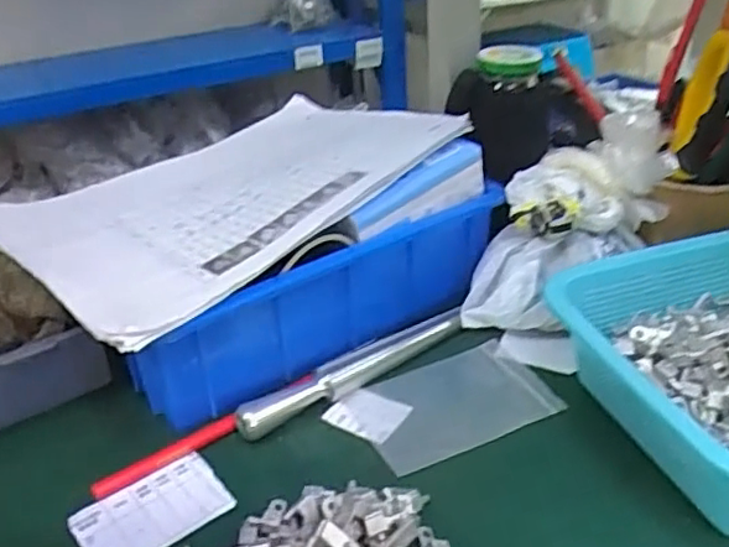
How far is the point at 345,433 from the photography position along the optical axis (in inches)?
17.41

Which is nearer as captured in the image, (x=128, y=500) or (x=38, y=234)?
(x=128, y=500)

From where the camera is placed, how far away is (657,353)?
385mm

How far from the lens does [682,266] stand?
0.47 meters

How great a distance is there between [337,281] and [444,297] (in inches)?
3.99

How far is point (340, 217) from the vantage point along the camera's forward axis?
462 millimetres

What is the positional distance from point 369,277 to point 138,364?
16.3cm

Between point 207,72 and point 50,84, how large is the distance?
16.09 inches

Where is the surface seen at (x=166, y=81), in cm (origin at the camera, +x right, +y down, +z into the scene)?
(-55.5, -54.0, 201.1)

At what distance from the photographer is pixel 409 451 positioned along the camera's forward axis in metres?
0.43

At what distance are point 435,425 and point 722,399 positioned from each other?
6.49 inches

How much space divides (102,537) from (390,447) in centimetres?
16.7

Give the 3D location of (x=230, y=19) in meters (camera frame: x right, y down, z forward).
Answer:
(-0.418, -0.795, 2.242)

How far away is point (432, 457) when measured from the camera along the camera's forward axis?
42.2cm

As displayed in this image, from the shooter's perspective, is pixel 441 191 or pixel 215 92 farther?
pixel 215 92

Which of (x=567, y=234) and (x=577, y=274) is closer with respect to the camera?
(x=577, y=274)

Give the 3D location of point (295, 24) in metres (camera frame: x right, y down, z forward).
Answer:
(-0.212, -0.762, 2.191)

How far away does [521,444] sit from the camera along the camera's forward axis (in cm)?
42.5

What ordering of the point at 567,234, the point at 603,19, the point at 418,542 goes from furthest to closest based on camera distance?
the point at 603,19 → the point at 567,234 → the point at 418,542

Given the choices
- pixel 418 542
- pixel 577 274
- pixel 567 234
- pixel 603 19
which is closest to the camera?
pixel 418 542

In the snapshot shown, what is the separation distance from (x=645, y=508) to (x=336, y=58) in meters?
1.78

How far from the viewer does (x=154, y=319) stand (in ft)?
1.28

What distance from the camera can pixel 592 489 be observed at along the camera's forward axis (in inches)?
15.34
